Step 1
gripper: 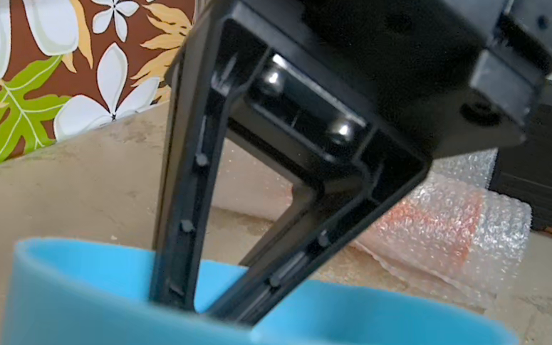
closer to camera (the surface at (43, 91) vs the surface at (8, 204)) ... the surface at (8, 204)
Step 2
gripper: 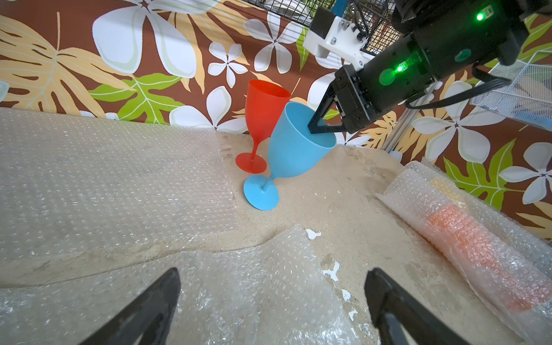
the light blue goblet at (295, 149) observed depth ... 10 in
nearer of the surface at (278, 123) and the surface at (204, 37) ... the surface at (278, 123)
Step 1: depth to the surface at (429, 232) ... 18 in
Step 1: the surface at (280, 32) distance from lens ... 4 in
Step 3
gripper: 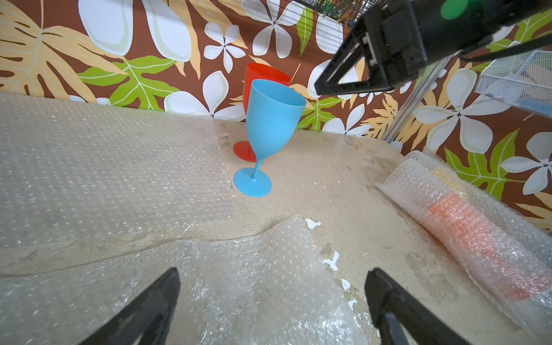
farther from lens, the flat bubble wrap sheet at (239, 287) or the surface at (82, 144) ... the surface at (82, 144)
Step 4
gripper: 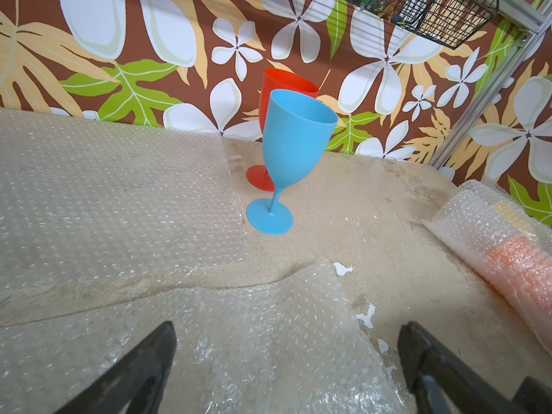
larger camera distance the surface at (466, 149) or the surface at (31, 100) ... the surface at (466, 149)
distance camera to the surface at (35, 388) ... 7 in
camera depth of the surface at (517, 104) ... 23 in
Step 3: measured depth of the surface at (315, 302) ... 10 in
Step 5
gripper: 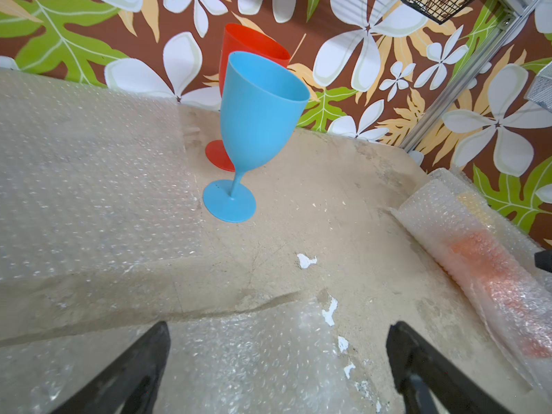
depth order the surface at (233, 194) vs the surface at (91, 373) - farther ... the surface at (233, 194)
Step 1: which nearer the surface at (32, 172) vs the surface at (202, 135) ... the surface at (202, 135)
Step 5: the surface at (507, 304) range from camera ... 13 in
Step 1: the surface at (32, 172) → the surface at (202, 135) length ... 21 in
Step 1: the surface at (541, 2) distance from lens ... 4 in
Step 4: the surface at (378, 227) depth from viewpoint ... 17 in
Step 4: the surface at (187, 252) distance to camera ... 11 in
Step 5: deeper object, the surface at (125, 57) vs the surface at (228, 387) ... the surface at (125, 57)
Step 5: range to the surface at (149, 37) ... 15 in
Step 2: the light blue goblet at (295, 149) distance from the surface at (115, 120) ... 17 in
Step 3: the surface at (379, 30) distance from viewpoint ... 7 in
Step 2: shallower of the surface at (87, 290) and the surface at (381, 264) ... the surface at (87, 290)
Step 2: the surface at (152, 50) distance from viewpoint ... 16 in
